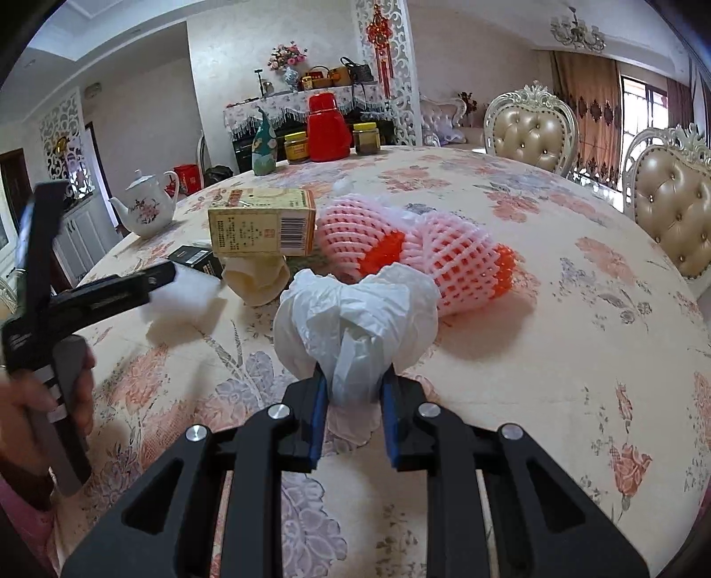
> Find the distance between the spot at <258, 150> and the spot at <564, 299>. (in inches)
35 inches
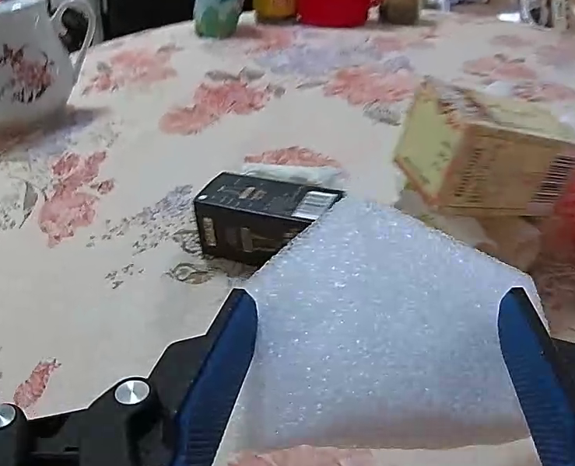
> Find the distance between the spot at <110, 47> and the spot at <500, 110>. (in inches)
30 inches
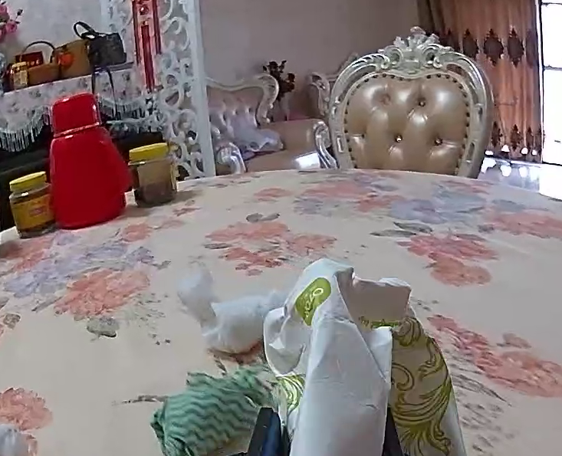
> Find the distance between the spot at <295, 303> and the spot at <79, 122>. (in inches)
31 inches
